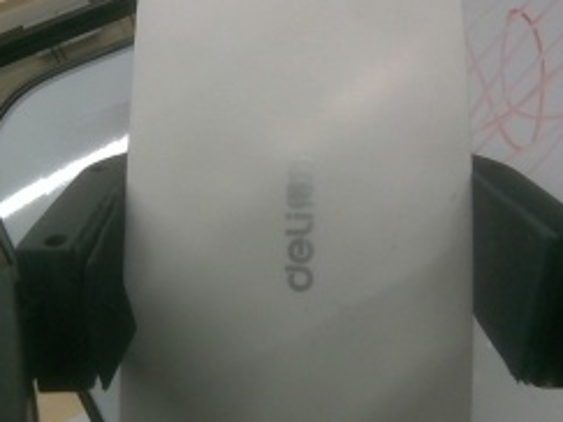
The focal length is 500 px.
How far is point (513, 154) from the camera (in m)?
0.18
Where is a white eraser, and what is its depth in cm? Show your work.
Position in the image: (300, 270)
Opposite edges: (130, 162), (469, 162)
Apparent span = 469 - 130 = 339 px
Actual span ≈ 5.9 cm
Distance from the camera = focal length × actual span / apparent span = 500 × 5.9 / 339 = 8.7 cm
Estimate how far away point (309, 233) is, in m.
0.09
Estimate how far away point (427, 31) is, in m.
0.09
